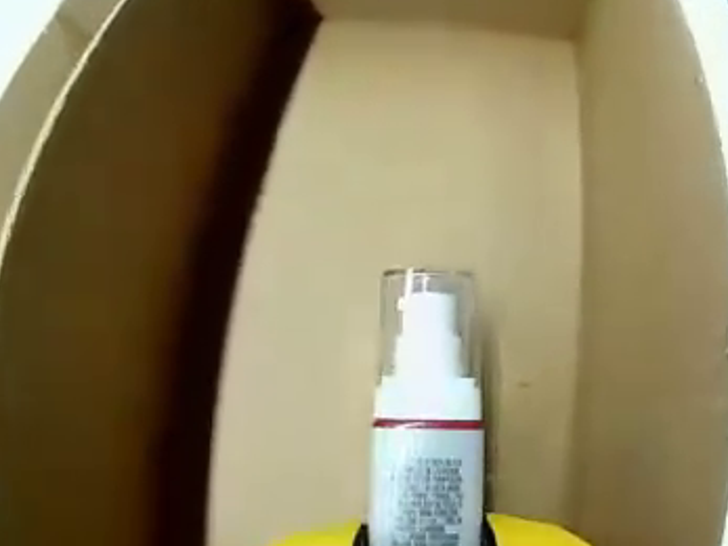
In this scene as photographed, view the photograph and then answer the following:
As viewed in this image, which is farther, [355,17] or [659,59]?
[355,17]

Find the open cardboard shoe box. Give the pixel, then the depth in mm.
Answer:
[433, 141], 172 mm

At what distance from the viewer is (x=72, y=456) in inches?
3.87

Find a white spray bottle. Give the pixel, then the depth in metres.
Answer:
[429,540], 0.086 metres

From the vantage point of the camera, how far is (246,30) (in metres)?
0.17

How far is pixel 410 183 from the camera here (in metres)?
0.17

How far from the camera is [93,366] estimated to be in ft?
0.36

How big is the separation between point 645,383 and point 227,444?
0.14 meters

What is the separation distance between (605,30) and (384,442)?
163 millimetres

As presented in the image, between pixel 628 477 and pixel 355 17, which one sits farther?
pixel 355 17

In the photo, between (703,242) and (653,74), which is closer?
(703,242)

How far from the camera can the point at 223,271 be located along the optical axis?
166 mm

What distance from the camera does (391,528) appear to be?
0.296ft

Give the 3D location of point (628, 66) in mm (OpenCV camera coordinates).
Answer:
(80, -69, 112)

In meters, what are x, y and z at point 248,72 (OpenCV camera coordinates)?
(-0.053, -0.088, 0.177)

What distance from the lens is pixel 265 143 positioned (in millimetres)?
181

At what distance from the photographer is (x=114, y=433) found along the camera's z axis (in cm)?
11.7

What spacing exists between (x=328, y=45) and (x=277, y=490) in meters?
0.19

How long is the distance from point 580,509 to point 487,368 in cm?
5.8
